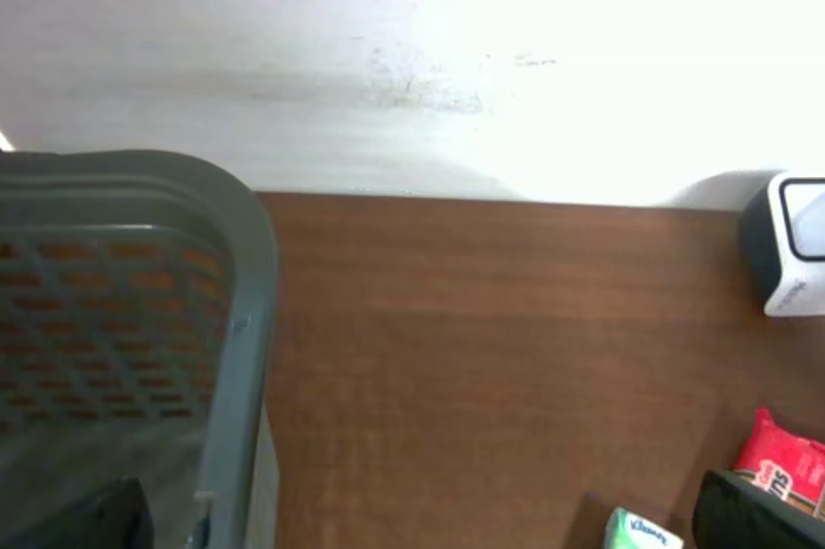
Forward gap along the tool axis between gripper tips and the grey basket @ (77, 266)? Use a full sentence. Measured along the approach axis, the fingertips are short of the grey basket @ (77, 266) by 19.0 centimeters.
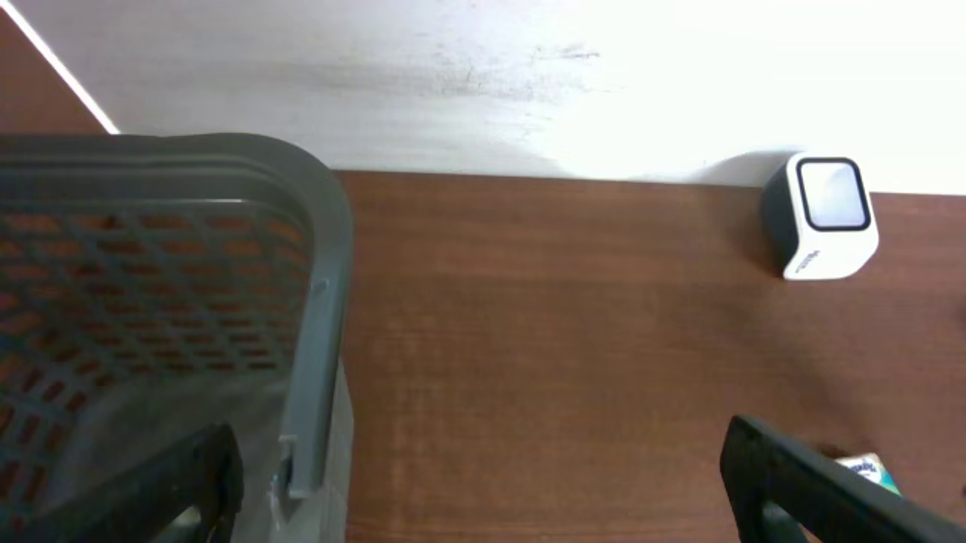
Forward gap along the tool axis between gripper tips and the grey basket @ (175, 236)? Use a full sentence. Measured along the approach axis, the fingertips are short of the grey basket @ (175, 236) by 18.9 centimeters.
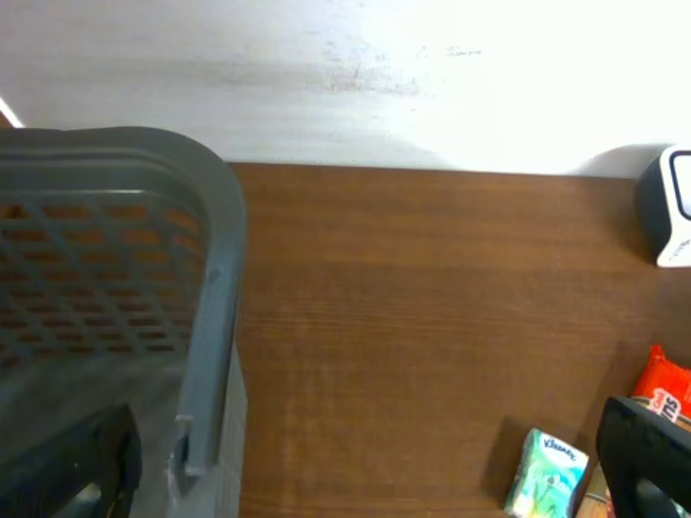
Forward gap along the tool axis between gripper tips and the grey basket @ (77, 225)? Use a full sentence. Measured along the approach axis, the fingertips are short of the grey basket @ (77, 225) by 18.9 centimeters.
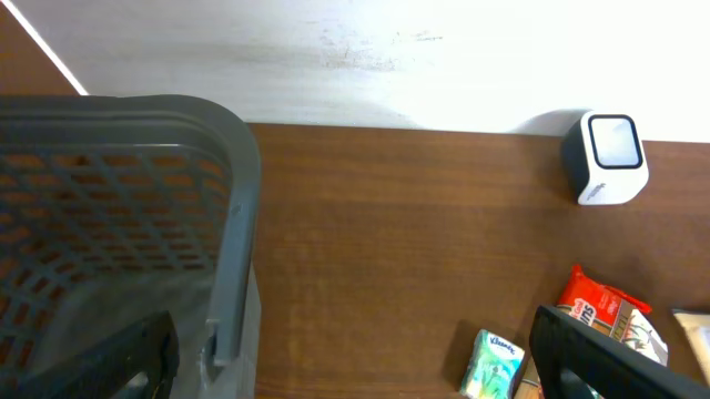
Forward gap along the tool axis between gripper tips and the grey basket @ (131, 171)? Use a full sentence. Measured along the approach axis, the fingertips are short of the grey basket @ (131, 171) by 18.9 centimeters.
